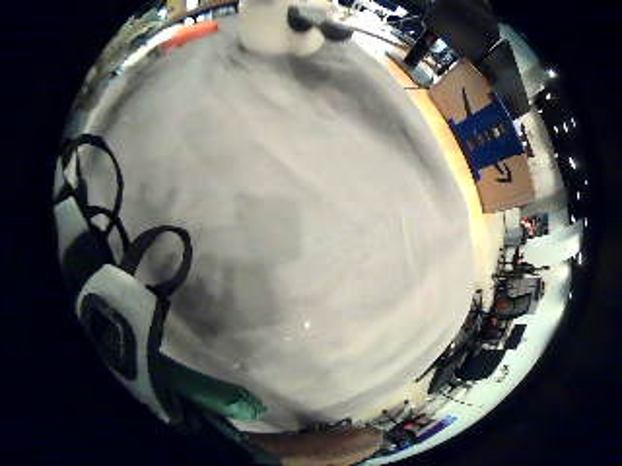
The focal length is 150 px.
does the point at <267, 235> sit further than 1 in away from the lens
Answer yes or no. Yes.
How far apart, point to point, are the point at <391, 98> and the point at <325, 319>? I get 8.0 in.
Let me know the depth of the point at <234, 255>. Maybe 3.1 in.
